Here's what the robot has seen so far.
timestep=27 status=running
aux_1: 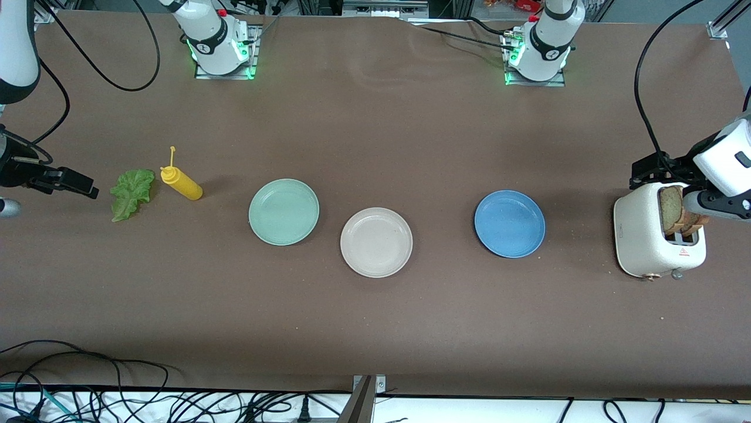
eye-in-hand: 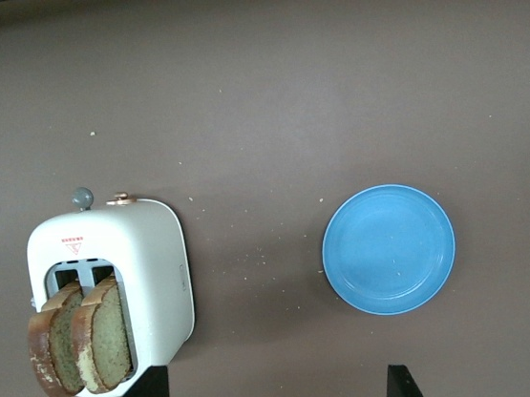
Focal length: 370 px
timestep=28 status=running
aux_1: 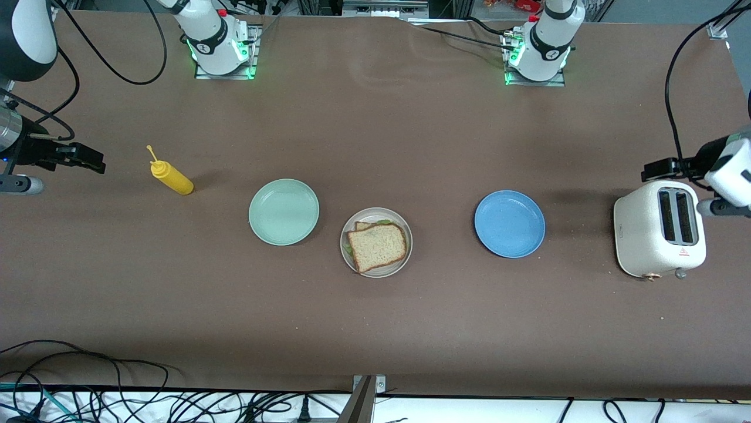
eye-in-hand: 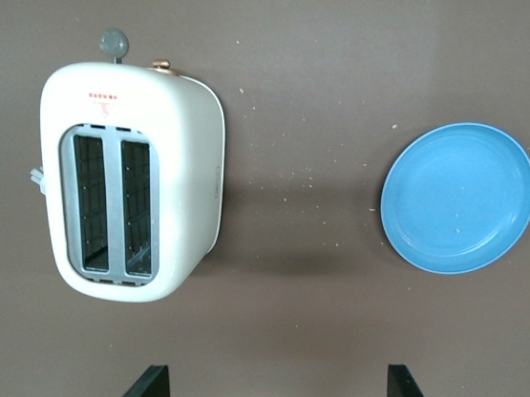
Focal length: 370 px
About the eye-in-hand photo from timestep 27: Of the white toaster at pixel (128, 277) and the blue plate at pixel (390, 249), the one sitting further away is the blue plate.
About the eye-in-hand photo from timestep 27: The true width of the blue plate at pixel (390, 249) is 20.1 cm.
